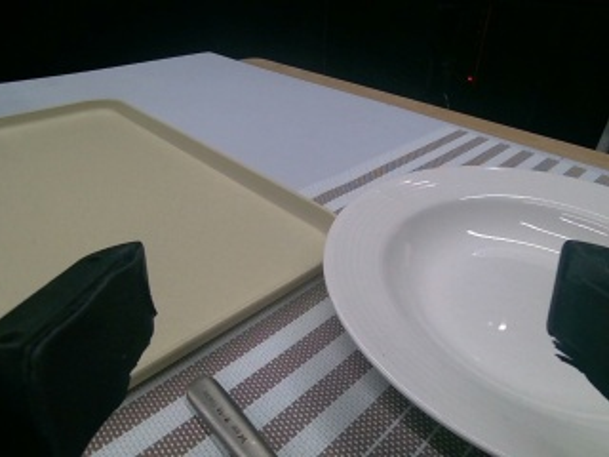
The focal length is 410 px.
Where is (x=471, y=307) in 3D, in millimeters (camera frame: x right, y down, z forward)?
(82, 39, 202)

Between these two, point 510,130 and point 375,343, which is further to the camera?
point 510,130

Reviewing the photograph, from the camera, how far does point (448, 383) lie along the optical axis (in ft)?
0.463

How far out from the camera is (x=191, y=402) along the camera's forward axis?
6.43 inches

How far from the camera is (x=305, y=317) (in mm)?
206

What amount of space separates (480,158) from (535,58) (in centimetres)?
161.3

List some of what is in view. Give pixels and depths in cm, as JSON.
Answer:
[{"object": "plate", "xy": [440, 286], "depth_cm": 21.3}, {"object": "metal handle", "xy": [227, 425], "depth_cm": 15.4}]

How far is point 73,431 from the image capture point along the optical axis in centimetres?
6.4

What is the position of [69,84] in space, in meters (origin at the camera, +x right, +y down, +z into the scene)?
(-0.318, -0.195, 0.561)

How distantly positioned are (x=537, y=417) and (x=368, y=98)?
482mm

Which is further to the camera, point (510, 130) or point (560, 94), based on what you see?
point (560, 94)

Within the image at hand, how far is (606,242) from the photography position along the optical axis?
0.222 metres

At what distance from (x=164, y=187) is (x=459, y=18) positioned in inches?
74.23

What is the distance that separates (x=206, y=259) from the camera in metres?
0.241

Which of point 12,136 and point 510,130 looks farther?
point 510,130

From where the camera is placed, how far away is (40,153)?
366 mm

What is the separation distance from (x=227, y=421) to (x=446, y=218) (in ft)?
0.543

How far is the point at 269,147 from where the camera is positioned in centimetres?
38.5
